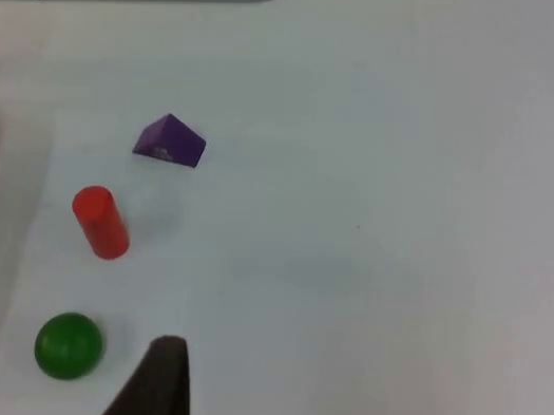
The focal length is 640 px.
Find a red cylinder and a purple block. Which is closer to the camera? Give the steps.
Red cylinder: at (101, 223), depth ~ 45.2 cm
Purple block: at (169, 140), depth ~ 52.4 cm
Comparison: 45.2 < 52.4
Closer to the camera: red cylinder
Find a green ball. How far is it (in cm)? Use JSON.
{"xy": [70, 344], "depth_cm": 42.2}
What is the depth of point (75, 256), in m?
0.500
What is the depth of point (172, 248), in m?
0.496
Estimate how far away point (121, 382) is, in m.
0.440
